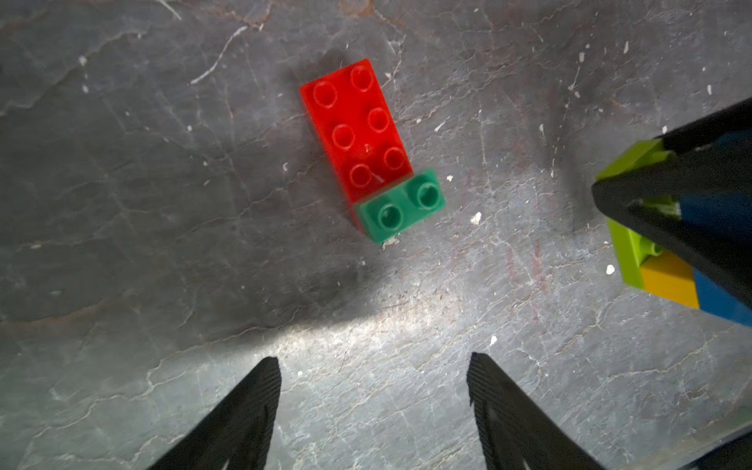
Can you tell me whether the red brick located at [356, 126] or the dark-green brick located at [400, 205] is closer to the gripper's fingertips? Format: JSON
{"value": "dark-green brick"}

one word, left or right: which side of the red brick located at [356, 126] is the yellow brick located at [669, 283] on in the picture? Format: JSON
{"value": "right"}

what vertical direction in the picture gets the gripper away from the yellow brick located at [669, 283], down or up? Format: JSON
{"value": "down"}

